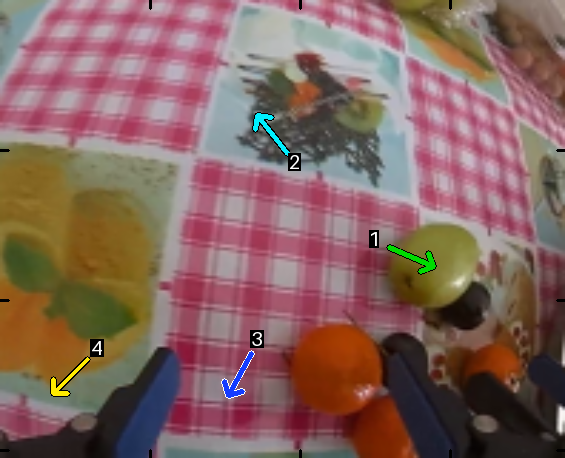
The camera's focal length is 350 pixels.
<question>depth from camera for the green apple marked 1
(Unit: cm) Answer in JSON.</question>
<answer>{"estimate_cm": 14.5}</answer>
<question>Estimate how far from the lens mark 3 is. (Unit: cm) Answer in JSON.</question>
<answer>{"estimate_cm": 13.5}</answer>
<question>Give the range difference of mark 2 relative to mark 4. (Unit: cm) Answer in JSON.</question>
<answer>{"estimate_cm": 6.6}</answer>
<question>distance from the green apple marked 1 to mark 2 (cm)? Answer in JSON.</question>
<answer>{"estimate_cm": 11.5}</answer>
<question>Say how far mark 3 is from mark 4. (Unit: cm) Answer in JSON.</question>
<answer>{"estimate_cm": 7.8}</answer>
